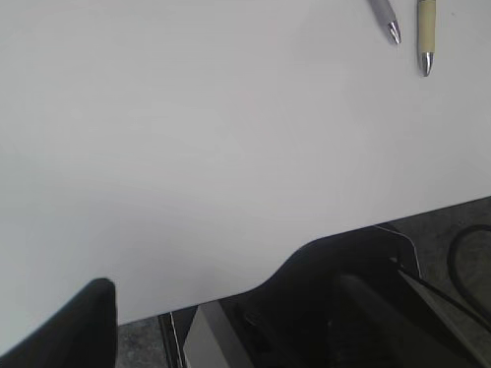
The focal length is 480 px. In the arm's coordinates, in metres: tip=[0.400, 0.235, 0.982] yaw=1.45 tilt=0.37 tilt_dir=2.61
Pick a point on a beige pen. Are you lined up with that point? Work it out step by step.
Beige pen: pixel (425, 40)
Going straight down, the gripper lands at: (172, 221)
Error right in the picture: about 0.181 m
Error up in the picture: about 0.129 m
Picture right, in the arm's axes = (cos(yaw), sin(yaw)) = (cos(1.45), sin(1.45)) = (0.121, 0.993)
Picture up, in the arm's axes = (-sin(yaw), cos(yaw)) = (-0.993, 0.121)
Move = error right * picture right + error up * picture up = 0.181 * (0.121, 0.993) + 0.129 * (-0.993, 0.121) = (-0.106, 0.195) m
Target = tip + move = (0.400, 0.235) + (-0.106, 0.195) = (0.294, 0.430) m
Length of the move = sqrt((-0.106)^2 + 0.195^2) = 0.222 m
Lined up (within 0.02 m)? 0.222 >= 0.02, so no
